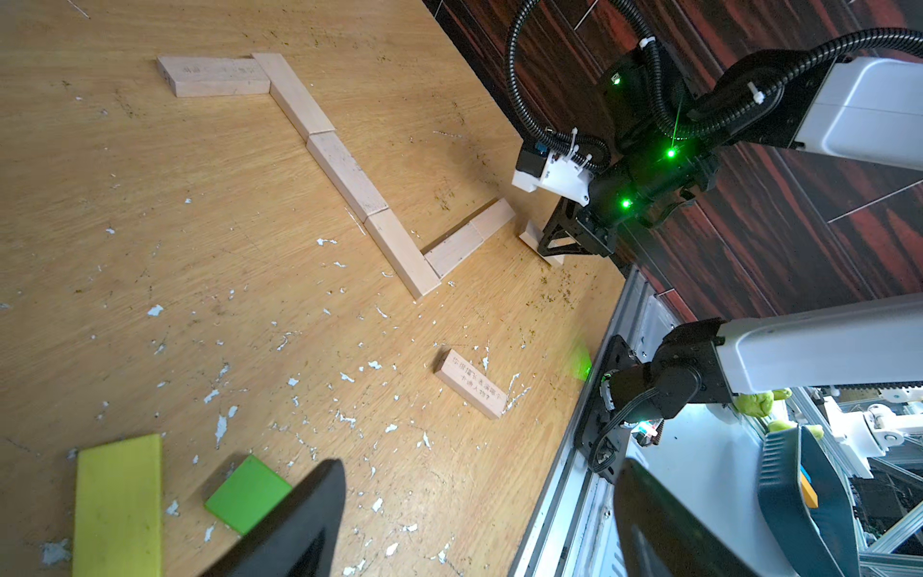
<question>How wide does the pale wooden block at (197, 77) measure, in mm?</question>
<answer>I'd put it at 32 mm.</answer>
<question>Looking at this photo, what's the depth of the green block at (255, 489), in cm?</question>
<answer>Looks like 19 cm.</answer>
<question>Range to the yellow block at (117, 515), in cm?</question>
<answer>Approximately 16 cm.</answer>
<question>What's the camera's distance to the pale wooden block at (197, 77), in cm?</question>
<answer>It's roughly 27 cm from the lens.</answer>
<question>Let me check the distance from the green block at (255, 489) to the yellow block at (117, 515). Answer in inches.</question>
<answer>~2 in</answer>
